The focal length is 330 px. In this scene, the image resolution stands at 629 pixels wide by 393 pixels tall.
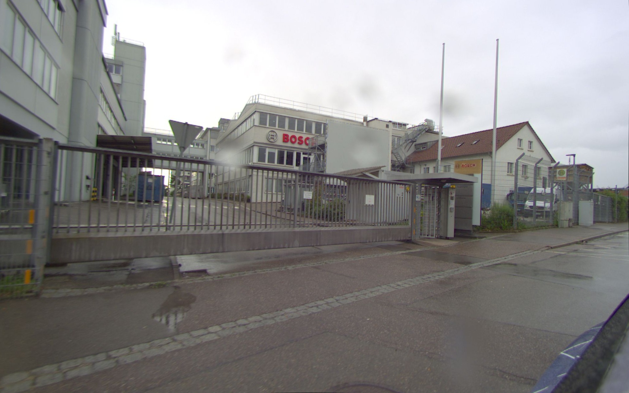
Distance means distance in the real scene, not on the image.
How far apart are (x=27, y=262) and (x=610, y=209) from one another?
35436 mm

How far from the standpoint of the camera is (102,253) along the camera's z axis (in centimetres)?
597

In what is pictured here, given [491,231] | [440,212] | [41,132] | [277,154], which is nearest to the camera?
[440,212]

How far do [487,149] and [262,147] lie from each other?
26.8 metres

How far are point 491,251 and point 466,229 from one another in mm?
4250

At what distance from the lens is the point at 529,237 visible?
12.6m

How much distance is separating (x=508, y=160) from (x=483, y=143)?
12.2 ft

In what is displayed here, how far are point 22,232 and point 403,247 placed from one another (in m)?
9.50

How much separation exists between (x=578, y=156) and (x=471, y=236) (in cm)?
1625

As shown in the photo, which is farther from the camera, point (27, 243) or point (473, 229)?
point (473, 229)

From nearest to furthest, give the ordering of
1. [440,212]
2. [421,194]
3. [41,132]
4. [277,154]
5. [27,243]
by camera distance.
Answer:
[27,243]
[421,194]
[440,212]
[41,132]
[277,154]

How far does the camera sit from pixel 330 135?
36.2 metres

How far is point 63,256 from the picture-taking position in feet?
18.4

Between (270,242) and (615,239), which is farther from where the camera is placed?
(615,239)

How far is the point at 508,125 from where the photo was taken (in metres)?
41.6

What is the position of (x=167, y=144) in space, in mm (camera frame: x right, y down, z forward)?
(-32862, -10624, 74764)

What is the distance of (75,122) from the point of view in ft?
68.6

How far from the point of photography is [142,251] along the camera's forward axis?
6.38 metres

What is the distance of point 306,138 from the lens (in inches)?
1703

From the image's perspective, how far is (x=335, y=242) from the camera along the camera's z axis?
954 centimetres

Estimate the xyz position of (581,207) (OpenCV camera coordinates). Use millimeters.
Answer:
(17621, 919, 21164)

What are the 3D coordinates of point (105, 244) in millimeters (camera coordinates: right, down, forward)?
(-3775, 912, 5990)

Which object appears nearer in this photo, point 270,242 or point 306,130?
point 270,242
